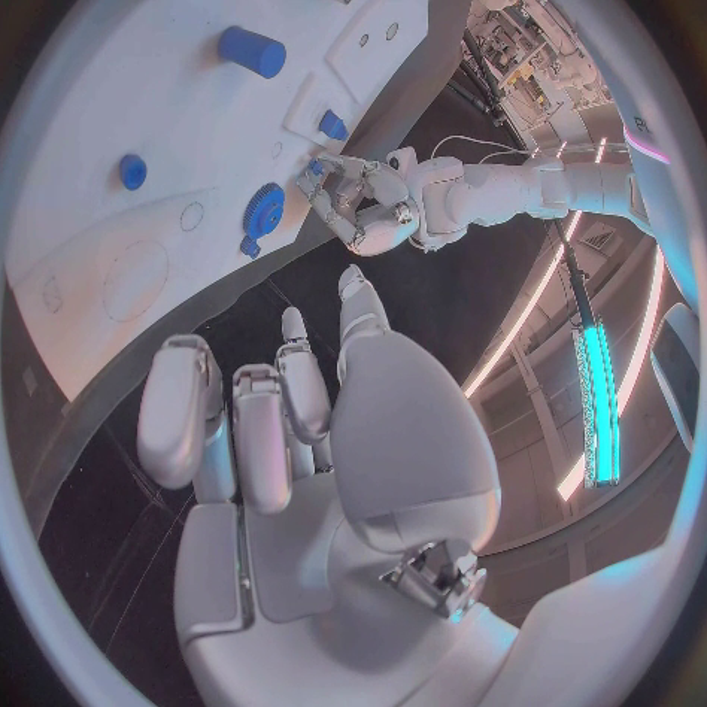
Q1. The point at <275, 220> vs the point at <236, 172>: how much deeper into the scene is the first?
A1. About 3 in

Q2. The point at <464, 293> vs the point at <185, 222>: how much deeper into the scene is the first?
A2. About 31 in

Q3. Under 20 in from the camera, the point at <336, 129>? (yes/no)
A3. Yes

